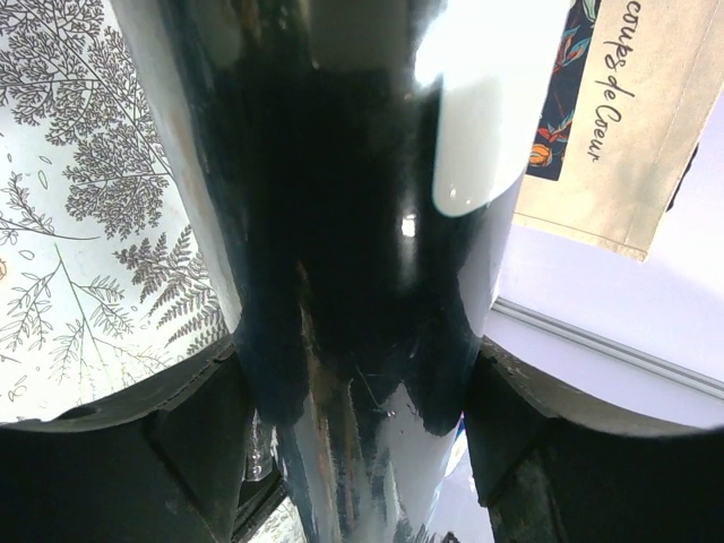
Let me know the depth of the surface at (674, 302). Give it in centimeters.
78.2 cm

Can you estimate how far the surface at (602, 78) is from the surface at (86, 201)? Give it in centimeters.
40.6 cm

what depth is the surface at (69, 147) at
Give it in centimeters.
21.9 cm

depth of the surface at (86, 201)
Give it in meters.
0.234 m

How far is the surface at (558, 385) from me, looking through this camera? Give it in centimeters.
9.2 cm

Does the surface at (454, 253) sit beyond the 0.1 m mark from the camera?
no

